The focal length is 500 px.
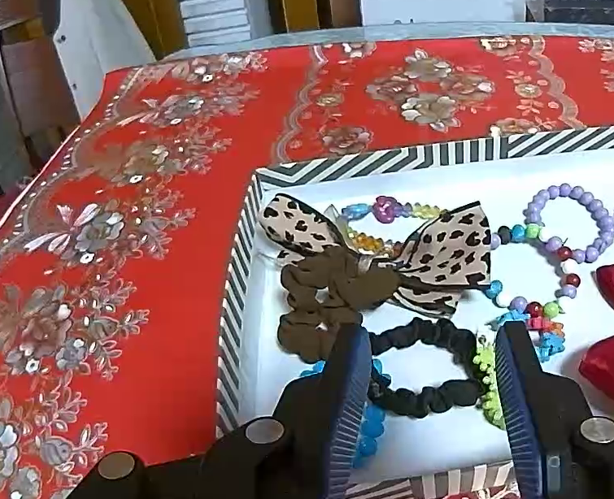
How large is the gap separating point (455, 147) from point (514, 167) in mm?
49

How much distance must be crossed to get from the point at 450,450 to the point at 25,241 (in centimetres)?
40.3

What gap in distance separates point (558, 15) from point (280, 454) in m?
0.727

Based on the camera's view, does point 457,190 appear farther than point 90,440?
Yes

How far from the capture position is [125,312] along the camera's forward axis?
12.99 inches

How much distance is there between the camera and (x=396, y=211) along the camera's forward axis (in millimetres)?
339

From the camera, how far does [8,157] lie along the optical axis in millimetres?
1250

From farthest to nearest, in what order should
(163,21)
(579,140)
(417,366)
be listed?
(163,21)
(579,140)
(417,366)

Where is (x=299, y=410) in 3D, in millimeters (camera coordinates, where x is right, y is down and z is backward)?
(-2, 30, -92)

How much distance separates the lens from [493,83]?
46.5cm

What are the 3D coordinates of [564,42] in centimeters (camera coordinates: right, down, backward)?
(30.2, -25.2, -50.8)

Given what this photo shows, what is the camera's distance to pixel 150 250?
1.222ft

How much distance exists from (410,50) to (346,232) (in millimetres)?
319

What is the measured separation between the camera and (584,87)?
1.414 feet

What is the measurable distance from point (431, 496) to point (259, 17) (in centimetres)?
123.8

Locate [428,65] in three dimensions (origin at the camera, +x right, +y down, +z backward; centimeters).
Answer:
(12.9, -20.3, -51.4)

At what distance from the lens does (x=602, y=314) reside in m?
0.244

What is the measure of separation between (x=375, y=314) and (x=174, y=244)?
0.171 meters

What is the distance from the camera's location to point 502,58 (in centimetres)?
50.0

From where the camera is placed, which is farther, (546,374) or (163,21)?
(163,21)

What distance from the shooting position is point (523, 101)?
0.429 m

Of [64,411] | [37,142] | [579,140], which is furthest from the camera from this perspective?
[37,142]

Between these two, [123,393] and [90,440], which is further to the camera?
[123,393]
